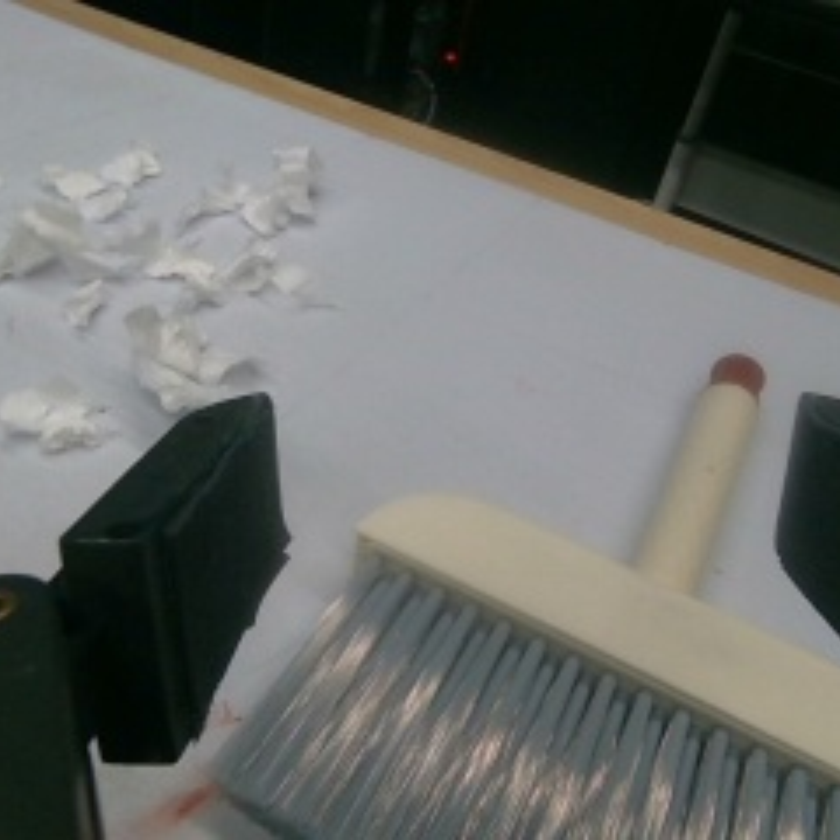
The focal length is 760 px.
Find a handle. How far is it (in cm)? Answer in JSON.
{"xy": [722, 421], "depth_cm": 28.6}
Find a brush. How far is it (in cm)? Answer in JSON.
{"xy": [516, 694], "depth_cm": 18.5}
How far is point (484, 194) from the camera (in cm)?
44.6
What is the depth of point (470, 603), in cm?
19.7
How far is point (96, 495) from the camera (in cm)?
22.3
